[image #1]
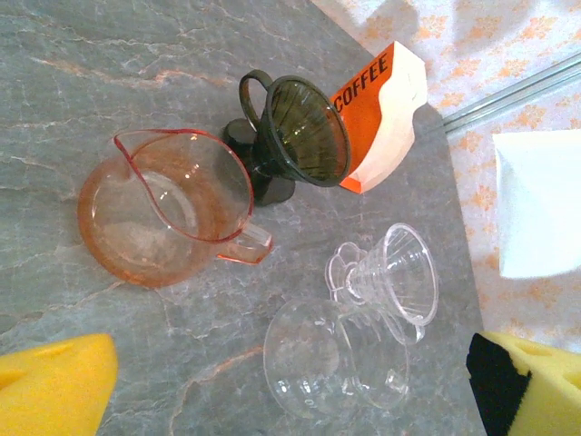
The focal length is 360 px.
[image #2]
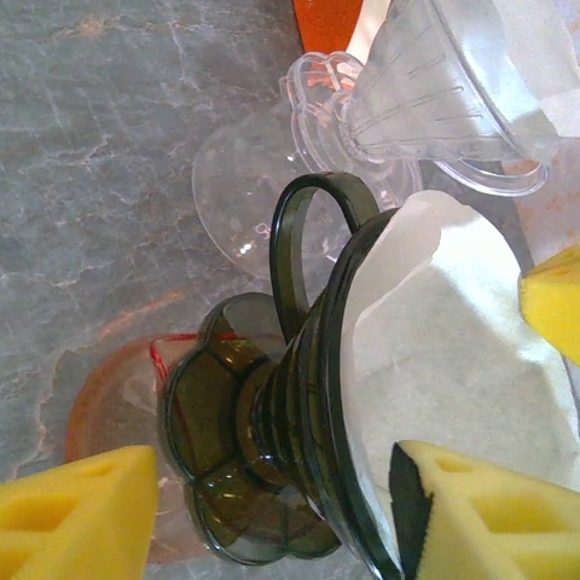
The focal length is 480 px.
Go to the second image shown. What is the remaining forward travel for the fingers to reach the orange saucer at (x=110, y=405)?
That'd be 10.8 cm.

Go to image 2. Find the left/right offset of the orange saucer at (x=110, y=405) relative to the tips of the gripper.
About 7.7 cm left, I think.

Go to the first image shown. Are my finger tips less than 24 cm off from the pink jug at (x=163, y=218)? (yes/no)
yes

